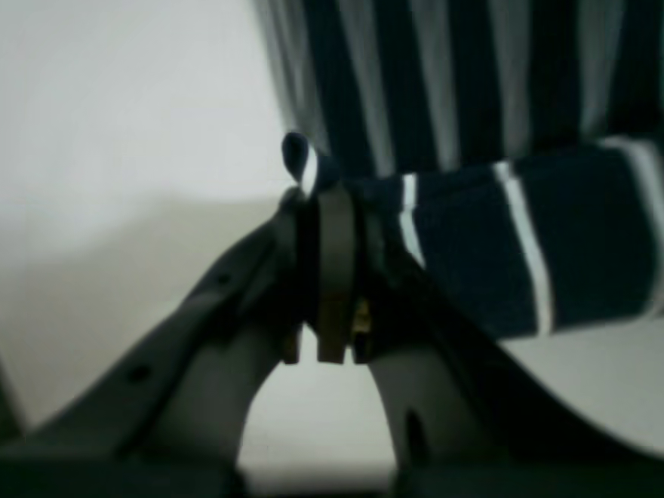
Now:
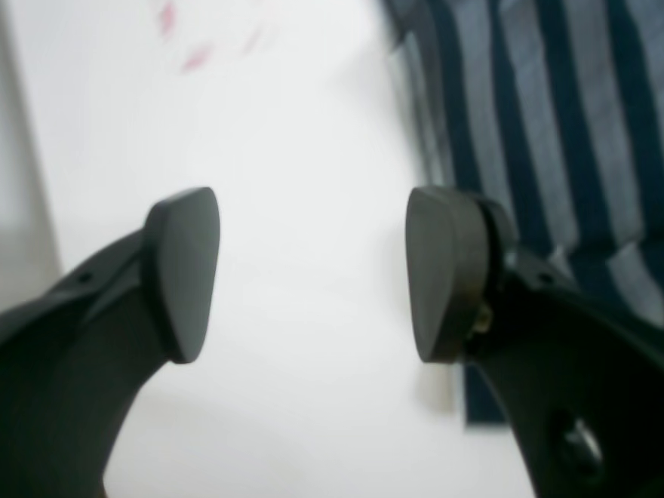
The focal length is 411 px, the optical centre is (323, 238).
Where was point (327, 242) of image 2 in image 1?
[181, 70]
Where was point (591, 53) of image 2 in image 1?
out of view
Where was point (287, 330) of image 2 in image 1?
[161, 191]
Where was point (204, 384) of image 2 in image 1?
[96, 270]
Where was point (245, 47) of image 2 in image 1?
out of view
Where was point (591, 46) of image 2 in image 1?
out of view
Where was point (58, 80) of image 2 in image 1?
out of view
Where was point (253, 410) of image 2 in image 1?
[149, 289]
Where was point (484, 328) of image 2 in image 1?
on the gripper
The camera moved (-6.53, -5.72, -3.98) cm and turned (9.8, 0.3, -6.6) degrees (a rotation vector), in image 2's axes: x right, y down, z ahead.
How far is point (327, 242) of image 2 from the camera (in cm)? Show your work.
Match in image 1: (181, 70)
Lens distortion: small
Corrected for the turn = (181, 70) rotated by (-9.8, -0.3, 6.6) degrees = (202, 133)
Disparity in x = 202 - 327 = -125 px
Pixels from centre = 202 - 323 = -121 px
Depth = (focal length × move right - pixels from centre × move ahead) / disparity = (411 × (-6.53) - (-121) × (-3.98)) / (-125) = (-2683.83 - 481.58) / (-125) = -3165.41 / (-125) = 25.3 cm
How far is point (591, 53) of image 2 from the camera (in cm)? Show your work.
Match in image 1: out of view, so can't triangulate
Estimated depth ≈ 19.6 cm
